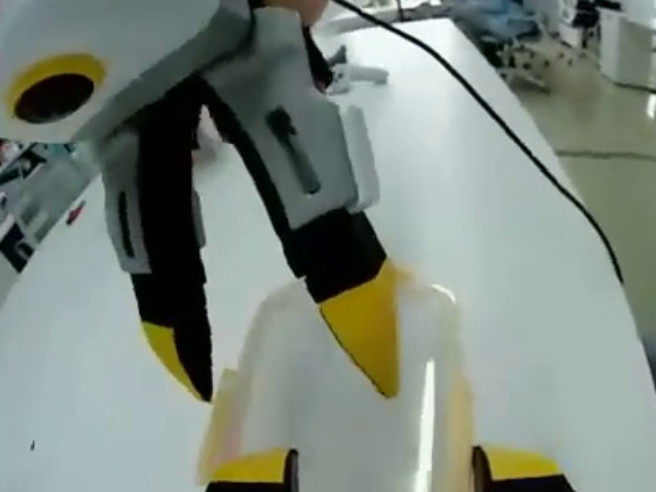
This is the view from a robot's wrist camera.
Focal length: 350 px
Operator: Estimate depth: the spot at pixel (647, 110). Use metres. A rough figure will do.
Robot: approximately 1.82 m
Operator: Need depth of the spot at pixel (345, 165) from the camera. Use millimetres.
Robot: approximately 99 mm
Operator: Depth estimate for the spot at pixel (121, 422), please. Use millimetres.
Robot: approximately 247 mm
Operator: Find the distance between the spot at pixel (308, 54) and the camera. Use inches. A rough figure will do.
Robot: approximately 4 in
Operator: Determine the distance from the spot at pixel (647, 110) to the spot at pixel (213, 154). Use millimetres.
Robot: approximately 3231 mm
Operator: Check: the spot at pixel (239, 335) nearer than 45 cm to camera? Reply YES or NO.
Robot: YES
